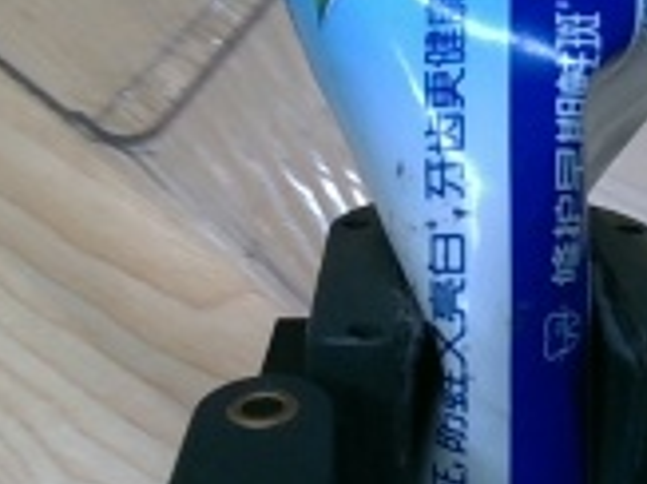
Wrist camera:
The distance between the lens and the tube at [510, 29] is 7 centimetres.
The straight-line distance between the spot at [287, 29] and the tube at [510, 29] is 20 centimetres.
Measured point to point, the spot at [152, 247] and the spot at [418, 77] are 18 centimetres apart.
The spot at [132, 33] sits 28 centimetres from the camera.
From the viewpoint of this photo, the spot at [458, 382] is 8 centimetres away.
In camera coordinates, the spot at [418, 77] has a depth of 8 centimetres.
Comparing how far the spot at [557, 5] and the spot at [287, 29] are from the camera, the nearer is the spot at [557, 5].
The depth of the spot at [152, 247] is 25 centimetres.
